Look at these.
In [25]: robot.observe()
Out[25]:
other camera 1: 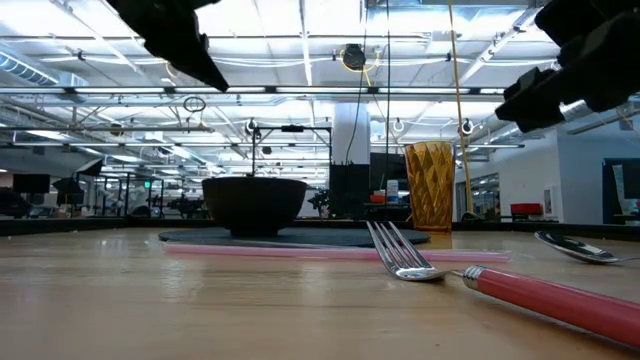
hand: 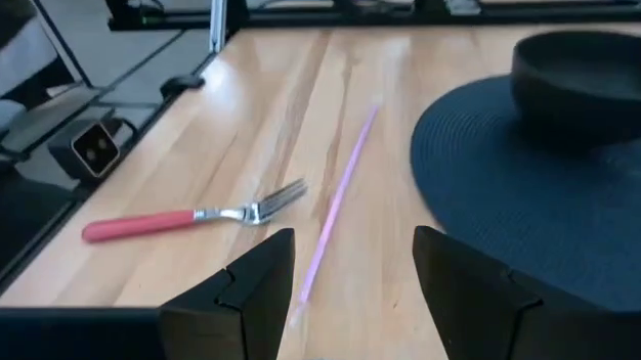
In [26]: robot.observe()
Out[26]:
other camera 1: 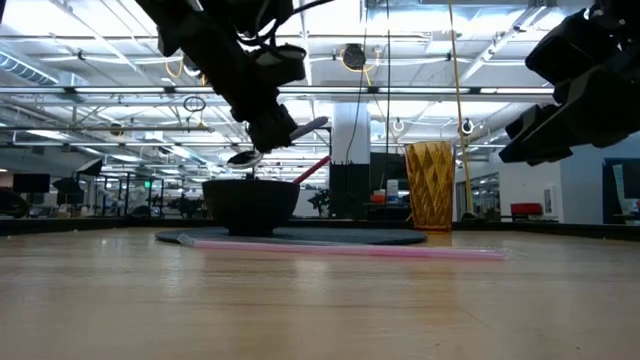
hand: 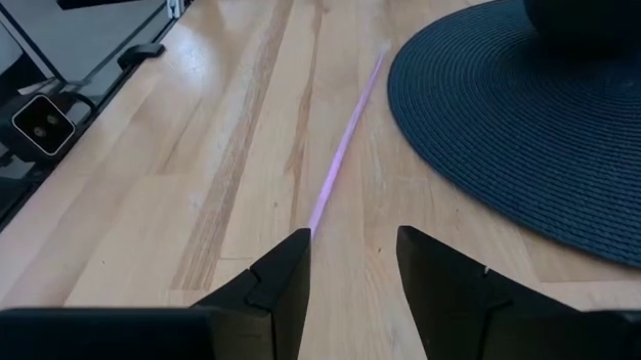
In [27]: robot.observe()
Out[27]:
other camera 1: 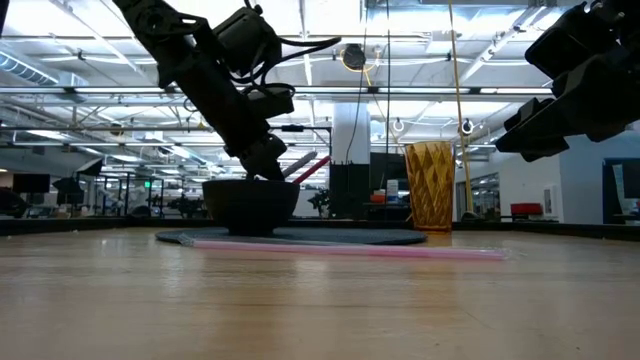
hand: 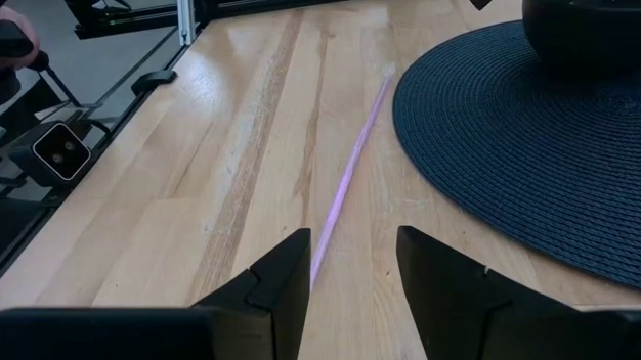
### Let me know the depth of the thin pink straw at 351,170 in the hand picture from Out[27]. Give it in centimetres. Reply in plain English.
Roughly 27.5 centimeters.

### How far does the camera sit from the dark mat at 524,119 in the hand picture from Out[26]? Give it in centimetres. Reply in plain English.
26.1 centimeters or so.

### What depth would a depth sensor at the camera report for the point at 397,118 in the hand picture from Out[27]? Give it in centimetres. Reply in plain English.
The camera is 31.4 centimeters from the point at 397,118 in the hand picture from Out[27].

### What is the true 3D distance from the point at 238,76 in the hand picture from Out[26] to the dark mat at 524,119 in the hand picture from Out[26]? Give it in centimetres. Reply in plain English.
About 28.6 centimeters, straight-line.

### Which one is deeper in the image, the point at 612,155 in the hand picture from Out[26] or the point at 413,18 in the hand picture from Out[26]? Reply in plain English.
The point at 413,18 in the hand picture from Out[26], by depth.

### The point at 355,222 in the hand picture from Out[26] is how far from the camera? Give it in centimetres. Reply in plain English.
22.0 centimeters, roughly.

